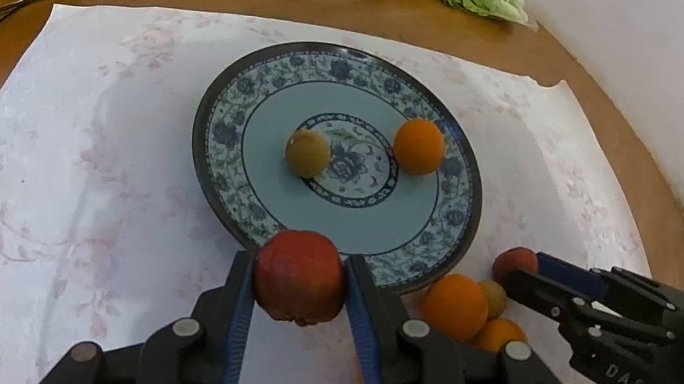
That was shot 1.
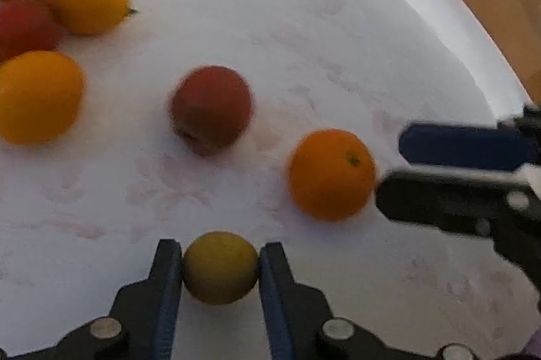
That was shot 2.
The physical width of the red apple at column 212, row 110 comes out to 32mm.
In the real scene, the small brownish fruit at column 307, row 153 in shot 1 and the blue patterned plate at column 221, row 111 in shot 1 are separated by 56mm, point to point.
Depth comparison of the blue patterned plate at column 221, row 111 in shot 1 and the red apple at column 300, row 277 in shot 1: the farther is the blue patterned plate.
